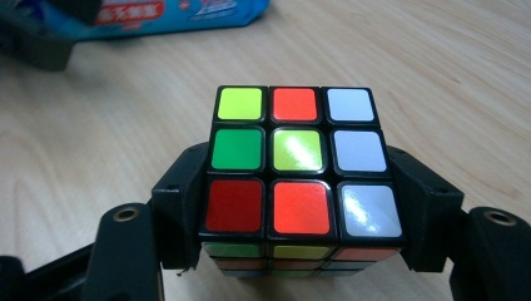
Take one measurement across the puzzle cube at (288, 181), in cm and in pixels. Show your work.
Physical size ≈ 5.4 cm
Opposite edges: (206, 181), (392, 181)
Size in pixels = 392 - 206 = 186 px
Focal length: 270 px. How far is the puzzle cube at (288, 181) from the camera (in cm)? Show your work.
Distance from the camera = focal length · physical size / size in pixels = 270 · 5.4 / 186 = 7.8 cm
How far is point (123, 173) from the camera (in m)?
0.15
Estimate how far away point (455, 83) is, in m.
0.21
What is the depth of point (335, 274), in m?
0.12
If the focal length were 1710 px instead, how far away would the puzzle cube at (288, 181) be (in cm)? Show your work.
Distance from the camera = focal length · physical size / size in pixels = 1710 · 5.4 / 186 = 49.6 cm
